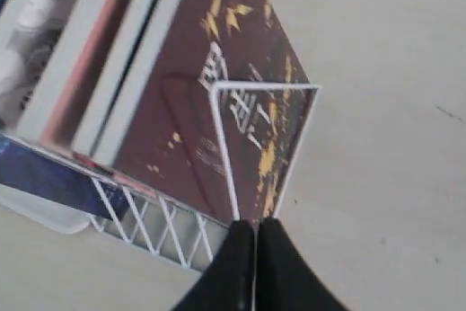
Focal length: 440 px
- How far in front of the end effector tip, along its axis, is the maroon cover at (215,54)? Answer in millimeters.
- Approximately 143 millimeters.
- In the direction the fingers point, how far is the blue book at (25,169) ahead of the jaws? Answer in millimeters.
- Roughly 153 millimeters ahead of the tips.
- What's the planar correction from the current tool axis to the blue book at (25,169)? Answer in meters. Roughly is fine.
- The in-plane displacement from the gripper axis to the blue book at (25,169) amounts to 0.14 meters to the left and 0.05 meters down.
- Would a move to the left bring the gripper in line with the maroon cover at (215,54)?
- yes
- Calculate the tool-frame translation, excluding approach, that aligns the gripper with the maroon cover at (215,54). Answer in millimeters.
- Move the gripper 21 millimeters to the left and 28 millimeters up.
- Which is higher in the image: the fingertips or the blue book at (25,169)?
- In the image, the blue book at (25,169) appears higher than the fingertips.
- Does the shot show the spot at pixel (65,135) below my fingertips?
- No.
